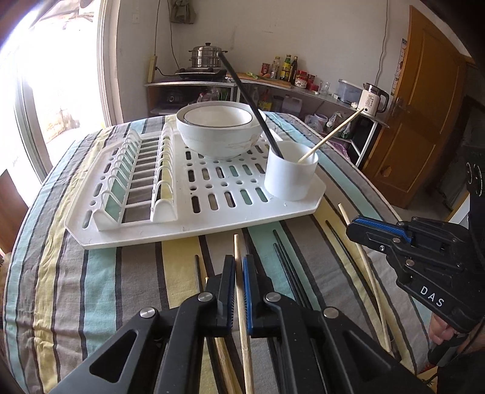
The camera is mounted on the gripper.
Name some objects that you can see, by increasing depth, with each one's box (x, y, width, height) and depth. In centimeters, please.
- black chopstick: [273, 230, 40, 79], 16.6 cm
- black chopstick: [273, 243, 31, 63], 19.7 cm
- white cup: [264, 141, 54, 60], 22.9 cm
- white dish rack: [65, 123, 261, 126], 24.9 cm
- white bowl: [176, 101, 87, 59], 28.9 cm
- white electric kettle: [358, 83, 32, 33], 85.5 cm
- stainless steel pot: [189, 42, 38, 26], 99.0 cm
- black stove: [175, 68, 52, 14], 99.5 cm
- plastic container: [336, 79, 27, 25], 103.3 cm
- plastic container: [281, 95, 22, 22], 130.1 cm
- plastic container: [315, 113, 13, 17], 130.8 cm
- plastic container: [272, 95, 12, 17], 132.4 cm

